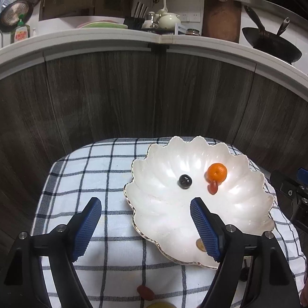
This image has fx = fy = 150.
Euclidean distance the dark wood-grain cabinet fronts seen at x=105, y=99 to the spot at x=232, y=156 (inches) = 16
the spot at x=232, y=156 observed depth (inches) = 12
larger camera distance the spot at x=151, y=240 or the dark wood-grain cabinet fronts seen at x=105, y=99 = dark wood-grain cabinet fronts seen at x=105, y=99
measured depth of the spot at x=239, y=196 (inches) = 11
camera range to the spot at x=140, y=286 (inches) = 6
distant one of the spot at x=121, y=269, the spot at x=217, y=210 = spot at x=217, y=210
